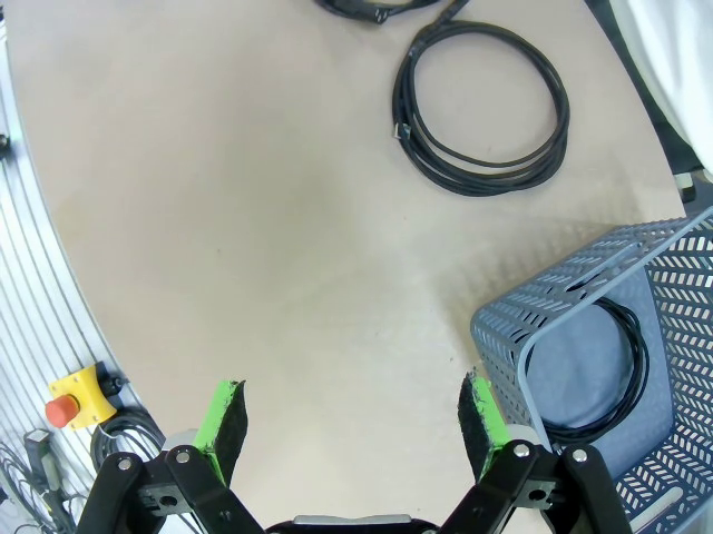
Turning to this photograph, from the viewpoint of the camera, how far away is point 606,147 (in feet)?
1.087

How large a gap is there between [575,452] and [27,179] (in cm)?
68.1

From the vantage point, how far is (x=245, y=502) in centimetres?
35.2

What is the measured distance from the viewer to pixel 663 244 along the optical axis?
21.5 centimetres

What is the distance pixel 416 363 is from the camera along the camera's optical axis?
1.126ft

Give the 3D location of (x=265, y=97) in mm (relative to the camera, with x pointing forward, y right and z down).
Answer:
(315, -78, -152)

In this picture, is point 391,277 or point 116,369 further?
point 116,369

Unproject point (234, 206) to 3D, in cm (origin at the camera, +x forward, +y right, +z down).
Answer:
(32.3, -10.2, -5.8)

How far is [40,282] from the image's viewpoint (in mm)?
461

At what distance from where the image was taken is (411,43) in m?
0.307

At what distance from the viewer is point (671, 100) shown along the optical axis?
29.1 centimetres

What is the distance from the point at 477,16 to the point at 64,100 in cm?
41.6

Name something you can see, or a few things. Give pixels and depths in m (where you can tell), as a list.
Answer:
- red stop button (72, 404): 0.411 m
- cable (637, 339)

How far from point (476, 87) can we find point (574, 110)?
0.340ft

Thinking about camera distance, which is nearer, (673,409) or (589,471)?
(589,471)

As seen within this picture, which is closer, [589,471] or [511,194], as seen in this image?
[589,471]

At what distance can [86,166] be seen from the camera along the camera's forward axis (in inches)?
12.28

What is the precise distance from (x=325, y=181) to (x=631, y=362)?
357 mm
